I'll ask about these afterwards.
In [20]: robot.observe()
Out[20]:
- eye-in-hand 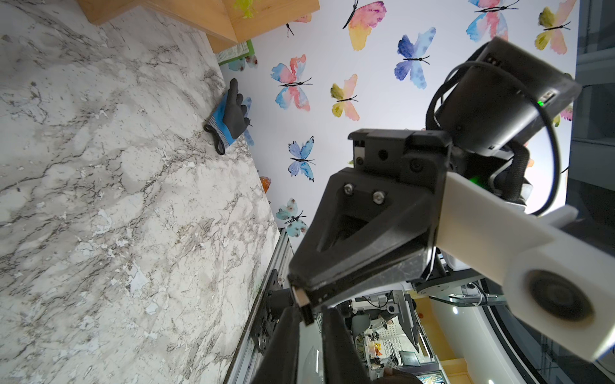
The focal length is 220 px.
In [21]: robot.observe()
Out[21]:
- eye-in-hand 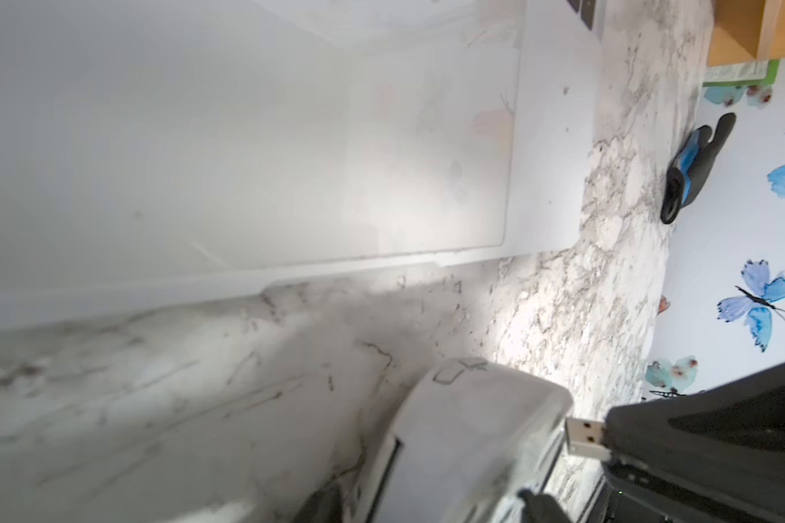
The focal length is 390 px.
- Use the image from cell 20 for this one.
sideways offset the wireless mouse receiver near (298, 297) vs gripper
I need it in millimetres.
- 5 mm to the left
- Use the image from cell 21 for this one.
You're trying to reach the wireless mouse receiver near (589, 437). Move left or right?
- right
